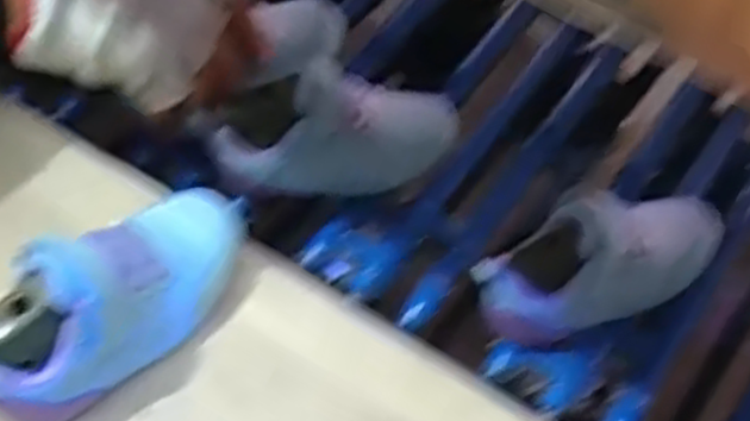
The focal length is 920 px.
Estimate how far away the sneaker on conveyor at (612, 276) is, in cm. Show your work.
Edges: (478, 300), (721, 218)
Real size ≈ 15.1 cm
Size in pixels = sqrt((721 - 478)^2 + (300 - 218)^2) = 256 px
Distance = focal length * real size / size in pixels = 920 * 15.1 / 256 = 54.3 cm
